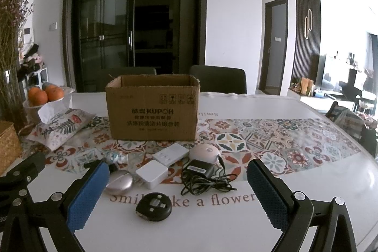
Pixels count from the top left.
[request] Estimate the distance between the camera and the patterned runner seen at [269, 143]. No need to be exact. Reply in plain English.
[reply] The camera is 435 millimetres from the patterned runner seen at [269, 143].
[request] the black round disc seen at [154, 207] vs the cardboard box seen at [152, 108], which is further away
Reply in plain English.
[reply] The cardboard box, by depth.
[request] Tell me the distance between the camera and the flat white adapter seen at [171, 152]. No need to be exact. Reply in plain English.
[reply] Roughly 377 millimetres from the viewpoint.
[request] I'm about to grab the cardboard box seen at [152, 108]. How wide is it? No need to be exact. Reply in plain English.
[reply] My estimate is 229 millimetres.
